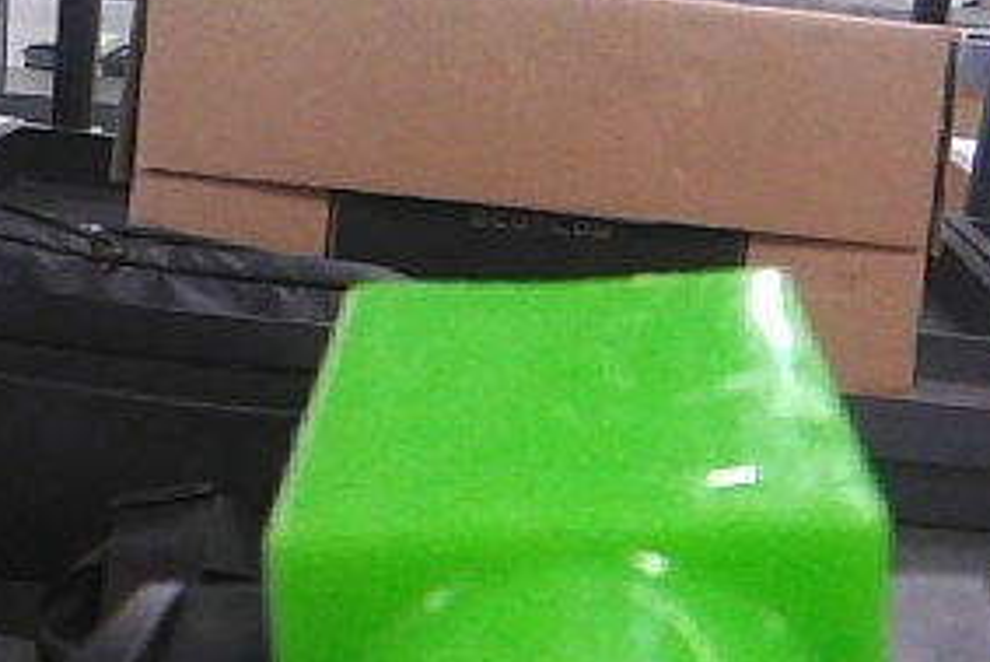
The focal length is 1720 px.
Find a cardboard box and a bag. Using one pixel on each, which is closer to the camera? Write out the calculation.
Cardboard box: pixel (358, 106), depth ≈ 94.7 cm
Bag: pixel (61, 404), depth ≈ 79.4 cm
Comparison: 79.4 < 94.7
Closer: bag
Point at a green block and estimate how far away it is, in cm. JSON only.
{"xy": [582, 523], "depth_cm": 8.3}
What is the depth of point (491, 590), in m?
0.082
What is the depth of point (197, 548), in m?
0.699
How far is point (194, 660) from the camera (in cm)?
10.0
